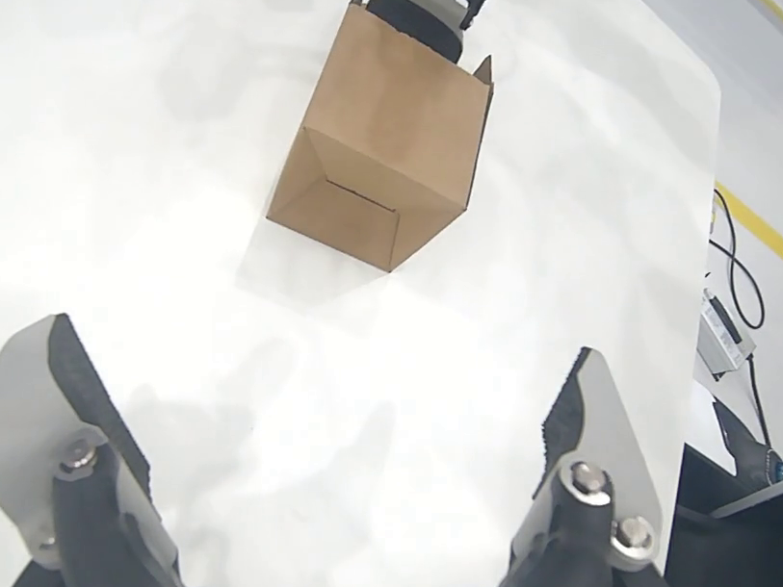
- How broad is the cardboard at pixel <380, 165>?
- 8.2 centimetres
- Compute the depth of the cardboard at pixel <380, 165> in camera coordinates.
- 20.1 centimetres
